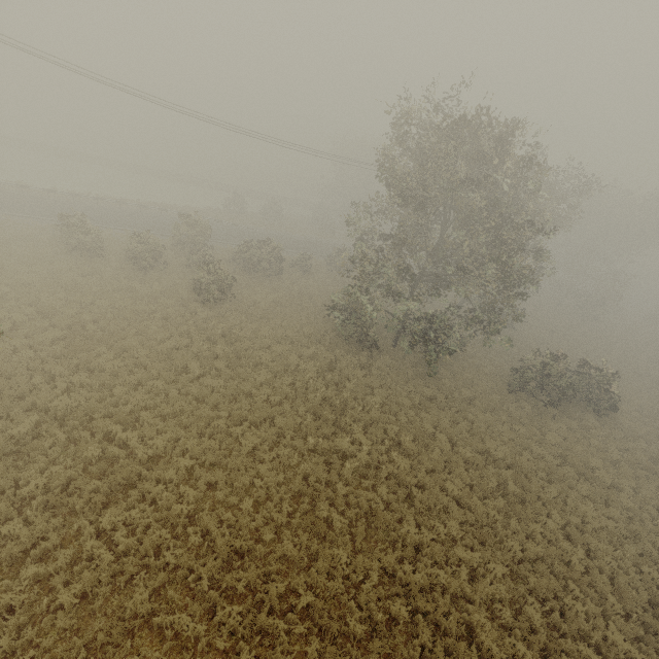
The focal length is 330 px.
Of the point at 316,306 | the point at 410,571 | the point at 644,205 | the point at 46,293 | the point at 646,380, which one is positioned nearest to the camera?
the point at 410,571

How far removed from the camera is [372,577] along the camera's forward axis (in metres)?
9.88

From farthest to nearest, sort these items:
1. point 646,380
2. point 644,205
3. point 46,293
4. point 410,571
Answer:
point 644,205 → point 646,380 → point 46,293 → point 410,571

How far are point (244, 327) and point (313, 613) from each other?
586 inches

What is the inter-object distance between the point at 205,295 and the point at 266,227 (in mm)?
27330

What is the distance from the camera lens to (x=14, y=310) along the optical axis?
1625 centimetres

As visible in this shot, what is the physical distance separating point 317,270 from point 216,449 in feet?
80.0

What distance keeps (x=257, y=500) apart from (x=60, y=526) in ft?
17.8

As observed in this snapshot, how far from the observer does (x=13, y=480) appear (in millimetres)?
9898

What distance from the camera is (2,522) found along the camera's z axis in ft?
29.0

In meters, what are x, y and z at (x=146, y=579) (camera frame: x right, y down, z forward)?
(-4.65, 6.35, 8.38)

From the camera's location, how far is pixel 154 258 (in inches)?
960

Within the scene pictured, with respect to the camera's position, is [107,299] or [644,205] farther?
[644,205]

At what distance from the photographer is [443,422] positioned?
17.2 metres

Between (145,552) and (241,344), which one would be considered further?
(241,344)

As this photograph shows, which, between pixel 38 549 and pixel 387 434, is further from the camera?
pixel 387 434

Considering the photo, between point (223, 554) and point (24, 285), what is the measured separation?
746 inches

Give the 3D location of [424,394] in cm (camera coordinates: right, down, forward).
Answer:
(555, 381, 1919)

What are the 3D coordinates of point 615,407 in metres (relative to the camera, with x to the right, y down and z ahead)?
(18.87, 5.14, 21.77)

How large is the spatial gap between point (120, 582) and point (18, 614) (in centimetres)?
194

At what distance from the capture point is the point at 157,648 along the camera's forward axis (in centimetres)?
758
